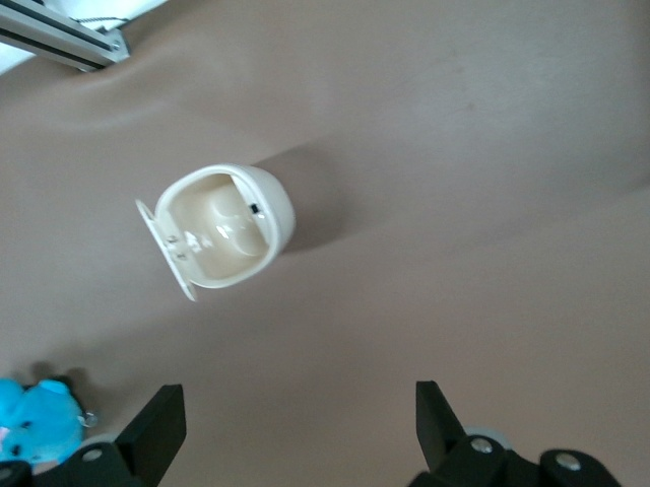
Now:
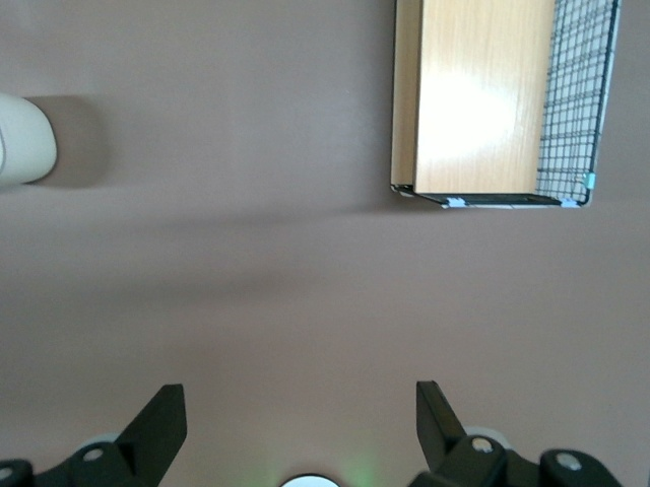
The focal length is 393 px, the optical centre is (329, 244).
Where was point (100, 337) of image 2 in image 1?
[378, 398]
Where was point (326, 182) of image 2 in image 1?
[614, 148]
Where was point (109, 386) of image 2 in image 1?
[398, 448]
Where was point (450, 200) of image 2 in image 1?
out of view
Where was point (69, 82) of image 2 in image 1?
[290, 134]
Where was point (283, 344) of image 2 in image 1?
[597, 360]
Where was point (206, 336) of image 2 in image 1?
[499, 371]
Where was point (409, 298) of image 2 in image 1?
out of view
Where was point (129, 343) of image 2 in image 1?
[411, 398]
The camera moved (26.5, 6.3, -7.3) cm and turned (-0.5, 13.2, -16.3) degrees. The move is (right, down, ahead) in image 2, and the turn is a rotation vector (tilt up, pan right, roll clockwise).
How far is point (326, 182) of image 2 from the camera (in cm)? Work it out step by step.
Match in image 1: (614, 148)
Lens distortion: small
Without the rotation = (614, 148) rotated by (0.5, -13.2, 16.3) degrees = (508, 218)
Disparity in x = 508 - 326 = 182 px
Pixels from centre = 508 - 329 = 179 px
Depth = (focal length * move right - pixels from centre * move ahead) / disparity = (393 * 26.5 - 179 * (-7.3)) / 182 = (10414.5 - (-1306.7)) / 182 = 11721.2 / 182 = 64.4 cm
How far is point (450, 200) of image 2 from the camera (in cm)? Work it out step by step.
Match in image 1: out of view, so can't triangulate
Depth by eye ≈ 40.6 cm
